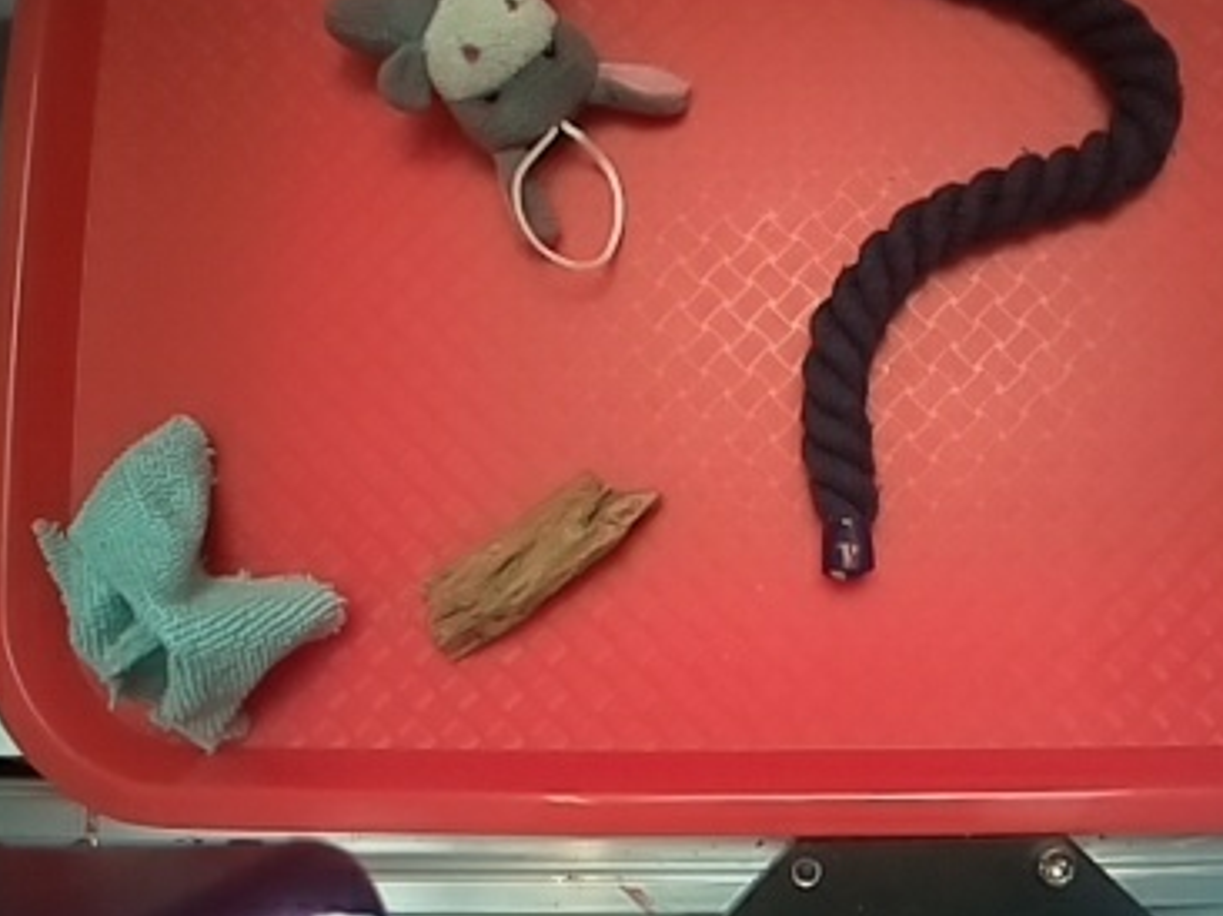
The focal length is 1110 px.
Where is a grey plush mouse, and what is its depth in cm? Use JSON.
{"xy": [486, 38], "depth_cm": 26.9}
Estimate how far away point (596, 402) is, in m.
0.29
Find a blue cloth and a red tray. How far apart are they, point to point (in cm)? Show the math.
Blue cloth: at (172, 586), depth ≈ 26.9 cm
Red tray: at (763, 723), depth ≈ 28.1 cm
Gap in the image plane ≈ 15.1 cm
Depth gap = 28.1 − 26.9 = 1.2 cm
Straight-line distance = √(gap in the image plane² + depth gap²) = √(15.1² + 1.2²) = 15.1 cm
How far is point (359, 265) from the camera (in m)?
0.29
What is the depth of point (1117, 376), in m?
0.29
